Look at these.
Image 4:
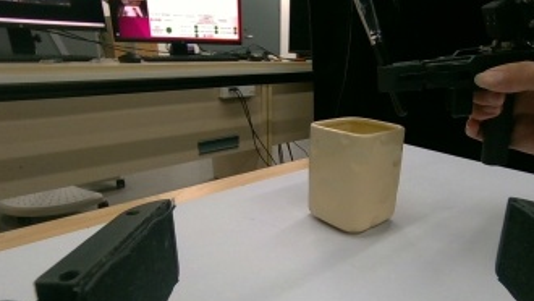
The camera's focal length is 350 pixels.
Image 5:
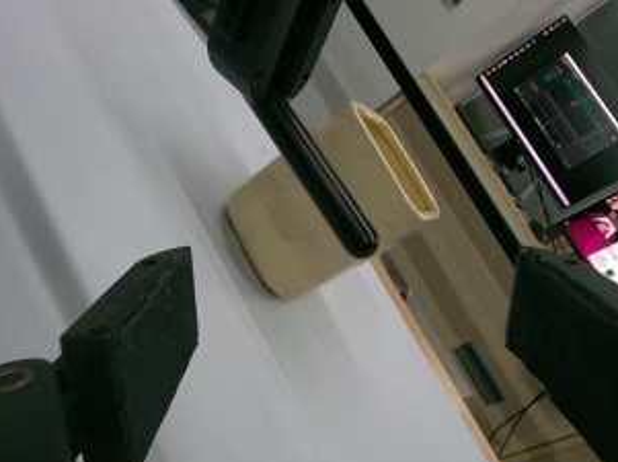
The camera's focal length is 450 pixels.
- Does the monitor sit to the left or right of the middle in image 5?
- Right
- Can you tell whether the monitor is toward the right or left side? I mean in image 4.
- Left
